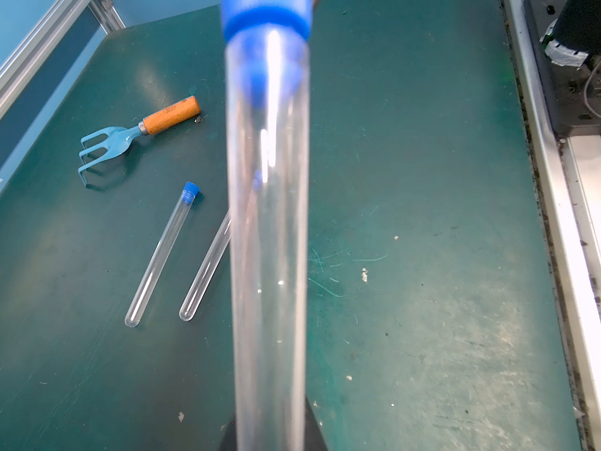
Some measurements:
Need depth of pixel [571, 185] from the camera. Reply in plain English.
About 25.2cm.
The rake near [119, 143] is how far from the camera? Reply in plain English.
Somewhere near 35.2cm.
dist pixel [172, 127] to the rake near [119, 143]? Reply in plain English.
Roughly 7.3cm.
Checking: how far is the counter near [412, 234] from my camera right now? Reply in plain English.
The camera is 24.8cm from the counter near [412, 234].
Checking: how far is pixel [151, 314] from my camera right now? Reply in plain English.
It's 24.7cm away.
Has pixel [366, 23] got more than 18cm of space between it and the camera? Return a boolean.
True
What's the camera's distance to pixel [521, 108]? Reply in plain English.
29.6cm.
